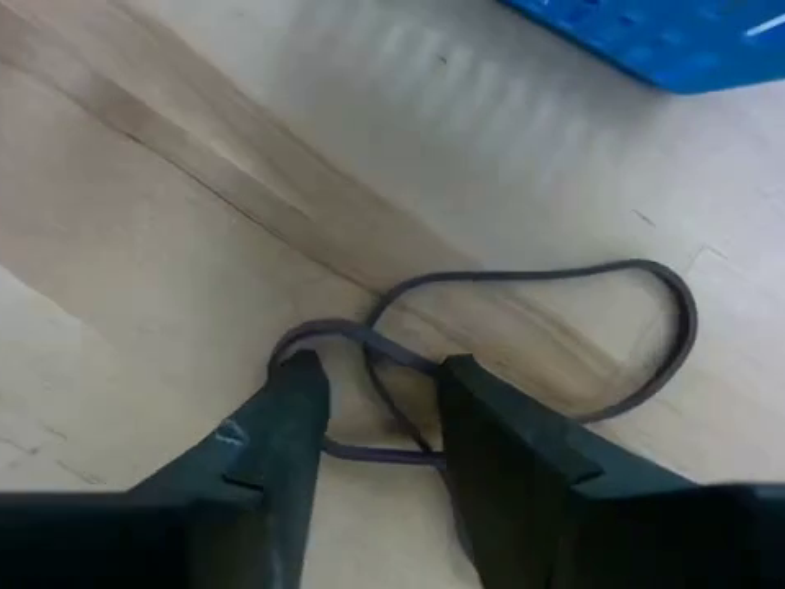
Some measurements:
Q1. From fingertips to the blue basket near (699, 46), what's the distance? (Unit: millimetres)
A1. 81

